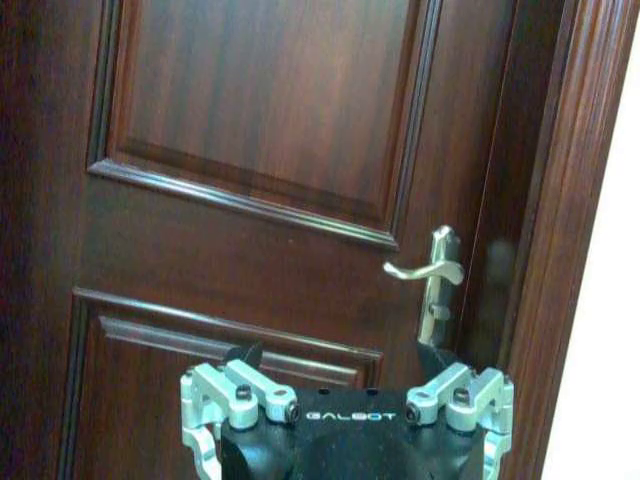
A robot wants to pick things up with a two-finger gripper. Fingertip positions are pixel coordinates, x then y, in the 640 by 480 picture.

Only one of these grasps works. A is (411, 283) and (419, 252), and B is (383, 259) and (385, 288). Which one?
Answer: A

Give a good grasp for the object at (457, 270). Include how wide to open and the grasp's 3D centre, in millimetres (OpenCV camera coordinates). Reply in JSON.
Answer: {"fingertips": [[415, 283], [417, 252]], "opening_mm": 35, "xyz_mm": [133, 27, 484]}

